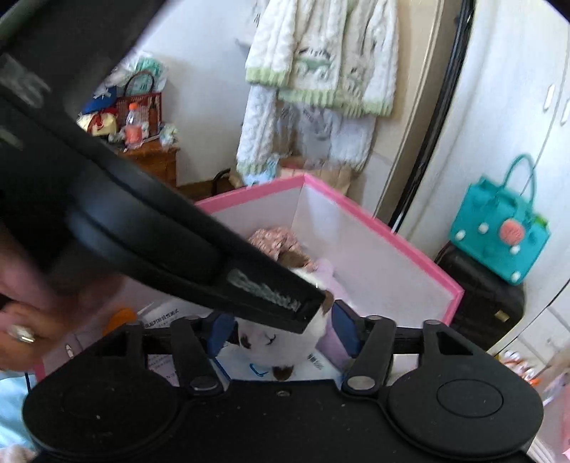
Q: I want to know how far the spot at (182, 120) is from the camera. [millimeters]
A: Approx. 1180 millimeters.
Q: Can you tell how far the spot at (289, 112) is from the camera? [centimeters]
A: Approx. 133.1 centimeters.
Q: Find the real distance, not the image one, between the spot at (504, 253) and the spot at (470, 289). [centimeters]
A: Approx. 15.5 centimeters.
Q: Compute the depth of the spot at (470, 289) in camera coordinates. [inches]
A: Approx. 25.3 inches.
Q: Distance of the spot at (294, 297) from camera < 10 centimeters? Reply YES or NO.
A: YES.
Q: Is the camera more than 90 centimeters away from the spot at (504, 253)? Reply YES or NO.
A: NO.
